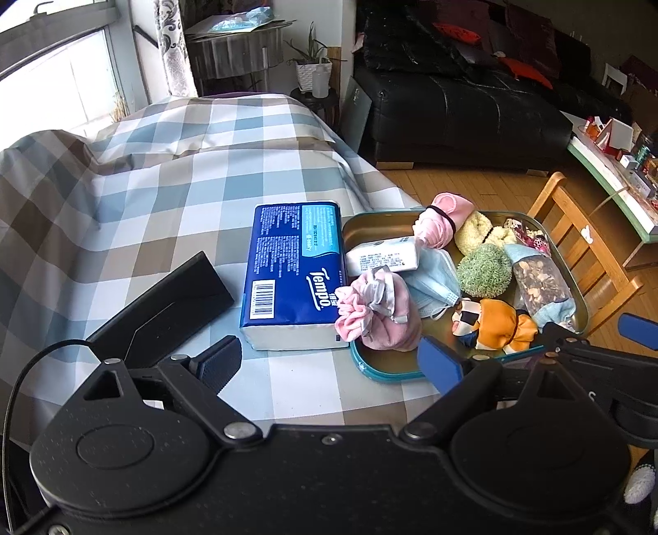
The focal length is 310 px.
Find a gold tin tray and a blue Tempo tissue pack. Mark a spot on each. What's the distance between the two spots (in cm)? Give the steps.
Gold tin tray: pixel (362, 224), depth ≈ 37.2 cm
Blue Tempo tissue pack: pixel (292, 272), depth ≈ 27.6 cm
Offset in the image plane ≈ 9.2 cm
Depth offset = 37.2 - 27.6 = 9.6 cm
Total distance = √(offset in the image plane² + depth offset²) = √(9.2² + 9.6²) = 13.3 cm
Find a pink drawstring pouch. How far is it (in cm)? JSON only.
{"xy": [383, 317], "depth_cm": 25.3}
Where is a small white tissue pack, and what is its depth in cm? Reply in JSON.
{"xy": [385, 255], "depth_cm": 29.5}
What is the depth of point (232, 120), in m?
0.59
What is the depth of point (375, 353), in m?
0.28
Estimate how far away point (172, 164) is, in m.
0.46
